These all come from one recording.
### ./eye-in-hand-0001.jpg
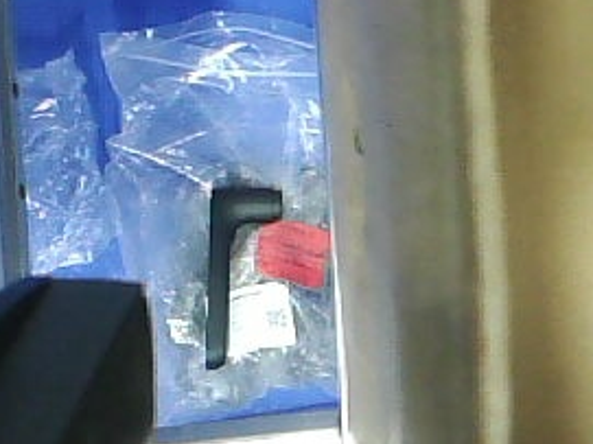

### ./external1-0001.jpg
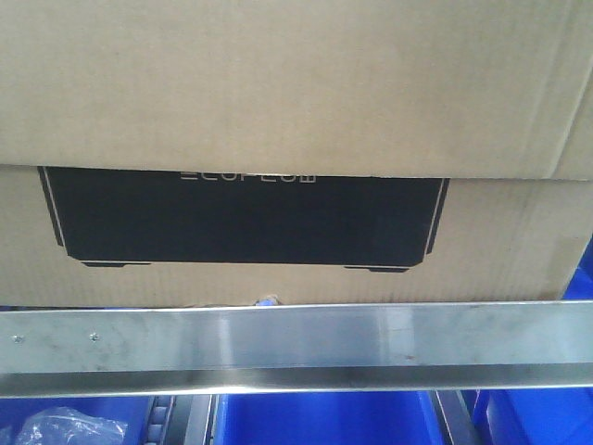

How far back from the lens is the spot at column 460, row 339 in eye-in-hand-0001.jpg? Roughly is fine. approx. 65 millimetres
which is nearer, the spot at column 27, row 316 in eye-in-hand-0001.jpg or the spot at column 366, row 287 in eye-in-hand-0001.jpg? the spot at column 366, row 287 in eye-in-hand-0001.jpg
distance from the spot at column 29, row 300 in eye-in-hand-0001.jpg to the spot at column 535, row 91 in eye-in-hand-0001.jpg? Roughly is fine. approx. 243 millimetres
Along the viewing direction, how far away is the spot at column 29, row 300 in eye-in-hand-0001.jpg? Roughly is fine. approx. 110 millimetres
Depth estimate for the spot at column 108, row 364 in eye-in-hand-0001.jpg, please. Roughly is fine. approx. 104 millimetres
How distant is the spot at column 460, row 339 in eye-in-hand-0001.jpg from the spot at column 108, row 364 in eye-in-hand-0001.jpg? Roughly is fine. approx. 48 millimetres
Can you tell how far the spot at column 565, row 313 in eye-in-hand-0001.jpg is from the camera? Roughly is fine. approx. 329 millimetres
